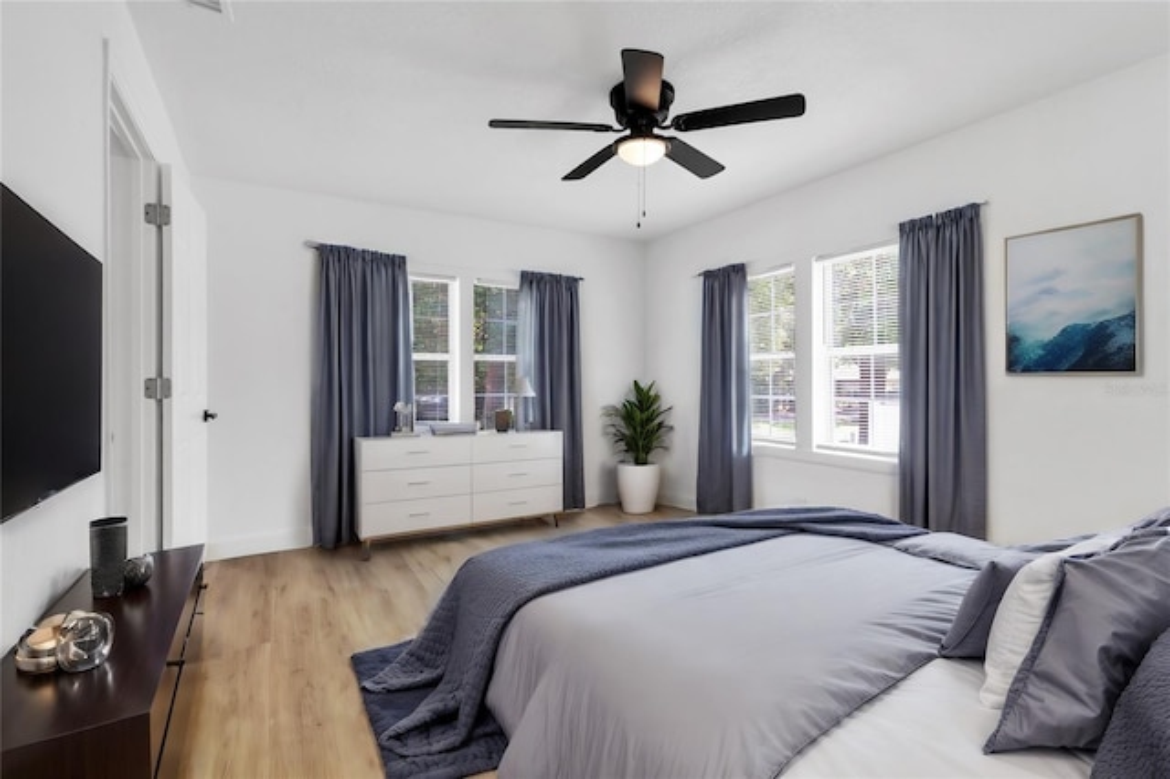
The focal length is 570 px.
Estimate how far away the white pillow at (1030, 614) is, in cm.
112.5
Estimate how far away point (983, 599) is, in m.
1.280
